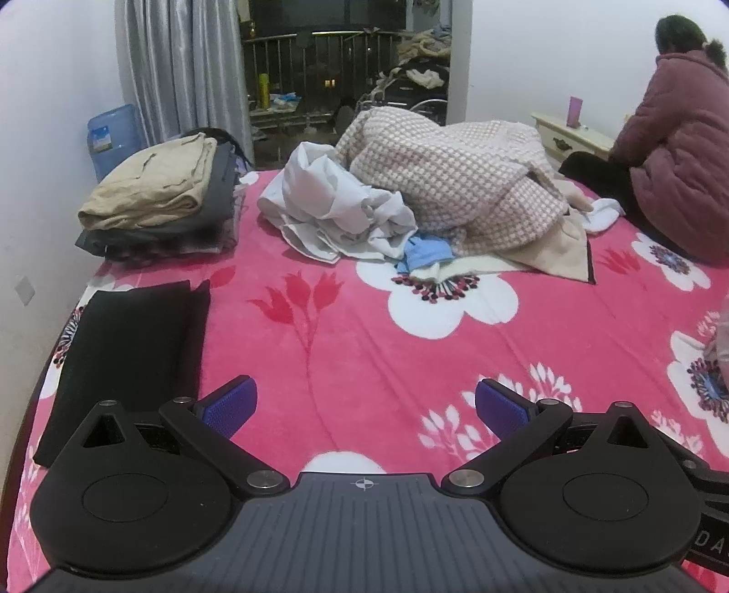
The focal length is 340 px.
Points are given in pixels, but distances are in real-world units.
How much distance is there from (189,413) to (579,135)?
1.670 metres

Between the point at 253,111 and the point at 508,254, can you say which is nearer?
the point at 508,254

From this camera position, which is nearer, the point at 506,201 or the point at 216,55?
the point at 506,201

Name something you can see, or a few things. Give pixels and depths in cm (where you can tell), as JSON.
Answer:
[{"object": "seated person", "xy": [674, 150]}, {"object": "folded garment", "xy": [131, 347], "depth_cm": 33.6}, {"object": "pink bedspread", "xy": [364, 347], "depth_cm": 37.5}]

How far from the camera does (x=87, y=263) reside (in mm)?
1082

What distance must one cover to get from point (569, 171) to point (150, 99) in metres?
1.800

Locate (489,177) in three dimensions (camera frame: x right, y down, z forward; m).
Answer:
(0.175, -0.173, 0.443)

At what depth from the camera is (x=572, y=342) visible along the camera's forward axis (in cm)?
37.3

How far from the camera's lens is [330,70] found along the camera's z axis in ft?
8.582

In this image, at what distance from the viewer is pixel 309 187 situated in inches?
18.37

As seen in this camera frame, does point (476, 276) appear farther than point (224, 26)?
No

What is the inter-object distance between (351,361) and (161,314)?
0.815 ft

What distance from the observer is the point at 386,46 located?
8.229 feet

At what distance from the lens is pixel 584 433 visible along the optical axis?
0.260 ft

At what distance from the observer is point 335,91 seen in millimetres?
2740

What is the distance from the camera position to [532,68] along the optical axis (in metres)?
1.355

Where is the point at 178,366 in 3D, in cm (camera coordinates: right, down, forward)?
(-20.9, 7.6, 32.6)

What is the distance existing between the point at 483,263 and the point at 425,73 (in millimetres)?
1805
